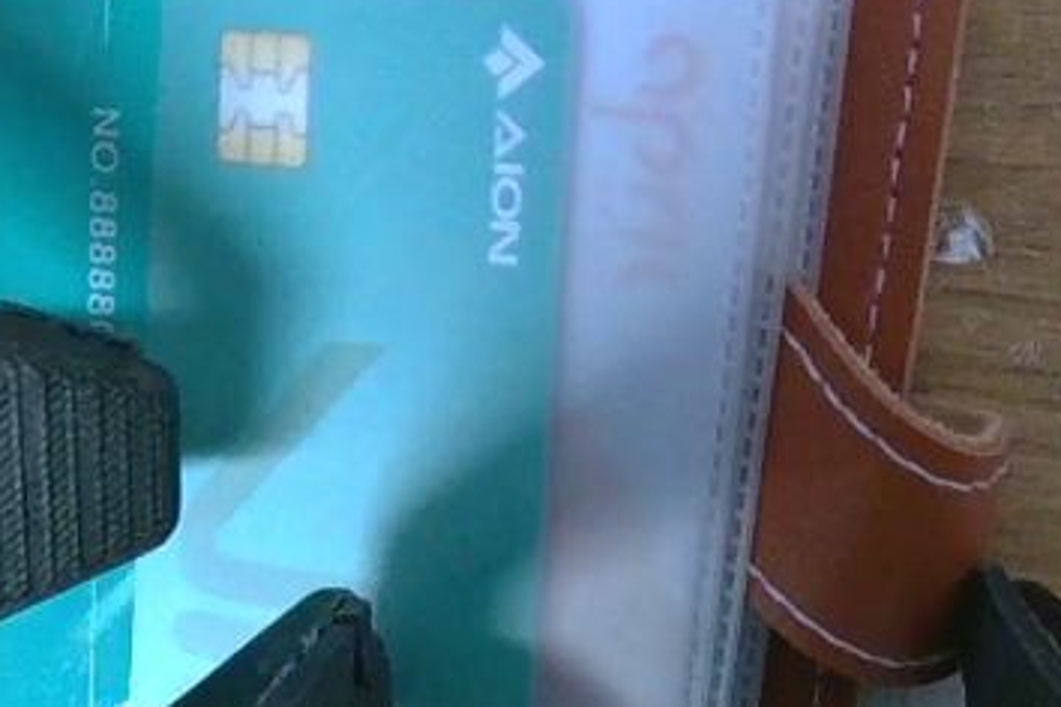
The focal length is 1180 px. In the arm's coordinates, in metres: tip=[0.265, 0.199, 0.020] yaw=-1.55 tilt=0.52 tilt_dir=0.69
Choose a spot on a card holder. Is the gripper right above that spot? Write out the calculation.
Card holder: at (876, 492)
Where the gripper would land: (676, 653)
Error right in the image: about 0.017 m
Error up in the image: about 0.017 m
Image right, in the arm's axes = (cos(yaw), sin(yaw)) = (cos(-1.55), sin(-1.55)) = (0.021, -1.000)
Image up, in the arm's axes = (-sin(yaw), cos(yaw)) = (1.000, 0.021)
Move = error right * image right + error up * image up = 0.017 * (0.021, -1.000) + 0.017 * (1.000, 0.021) = (0.017, -0.017) m
Goal = tip + move = (0.265, 0.199) + (0.017, -0.017) = (0.282, 0.182) m
Distance to move = sqrt(0.017^2 + (-0.017)^2) = 0.024 m
Lined up (within 0.02 m)? 0.024 >= 0.02, so no
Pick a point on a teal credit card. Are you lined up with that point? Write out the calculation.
Teal credit card: at (289, 184)
Where the gripper would land: (676, 653)
Error right in the image: about -0.030 m
Error up in the image: about 0.039 m
Image right, in the arm's axes = (cos(yaw), sin(yaw)) = (cos(-1.55), sin(-1.55)) = (0.021, -1.000)
Image up, in the arm's axes = (-sin(yaw), cos(yaw)) = (1.000, 0.021)
Move = error right * image right + error up * image up = -0.030 * (0.021, -1.000) + 0.039 * (1.000, 0.021) = (0.038, 0.031) m
Goal = tip + move = (0.265, 0.199) + (0.038, 0.031) = (0.303, 0.230) m
Distance to move = sqrt(0.038^2 + 0.031^2) = 0.049 m
Lined up (within 0.02 m)? 0.049 >= 0.02, so no
